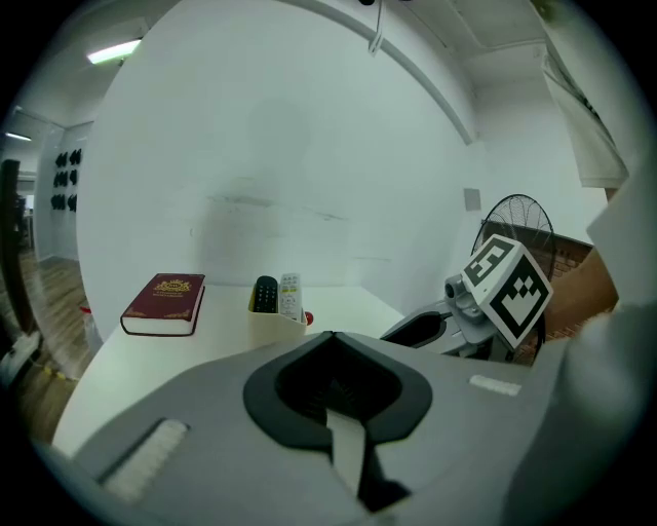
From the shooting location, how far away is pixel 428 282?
1.046m

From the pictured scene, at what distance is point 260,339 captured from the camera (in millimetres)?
229

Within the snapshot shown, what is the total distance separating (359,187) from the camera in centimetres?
58.9

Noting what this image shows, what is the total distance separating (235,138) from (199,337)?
0.539 meters

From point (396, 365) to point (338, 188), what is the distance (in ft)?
1.916

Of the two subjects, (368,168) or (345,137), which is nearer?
(345,137)

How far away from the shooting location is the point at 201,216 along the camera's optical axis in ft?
1.234

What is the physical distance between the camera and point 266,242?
0.487 m

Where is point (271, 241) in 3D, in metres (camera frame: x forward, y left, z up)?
(0.494, 0.193, 0.063)

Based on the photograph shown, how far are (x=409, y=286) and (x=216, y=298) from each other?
0.998 m

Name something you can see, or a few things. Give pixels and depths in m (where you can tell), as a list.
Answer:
- book [165, 303]
- table [154, 360]
- organiser box [276, 321]: 0.228 m

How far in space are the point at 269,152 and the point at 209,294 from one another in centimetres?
47.0

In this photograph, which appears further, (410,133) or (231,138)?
(410,133)

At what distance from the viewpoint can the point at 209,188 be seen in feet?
1.203

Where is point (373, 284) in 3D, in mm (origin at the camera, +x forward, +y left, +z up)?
(760, -220, -117)

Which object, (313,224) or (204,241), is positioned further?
(313,224)

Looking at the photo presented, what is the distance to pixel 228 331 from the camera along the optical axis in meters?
0.279

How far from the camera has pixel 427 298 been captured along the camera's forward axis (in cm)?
111.3
